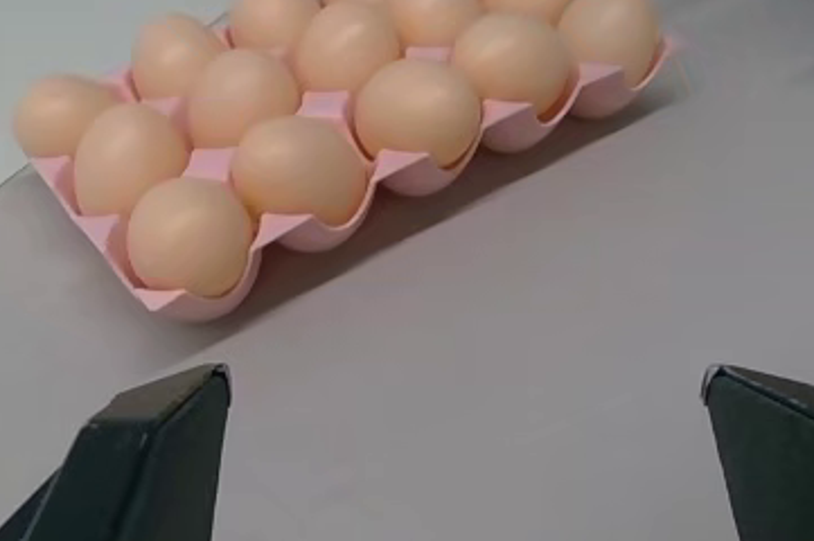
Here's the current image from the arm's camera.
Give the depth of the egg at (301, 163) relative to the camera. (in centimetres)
It's 27.6 cm away.
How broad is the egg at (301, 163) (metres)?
Probably around 0.043 m.
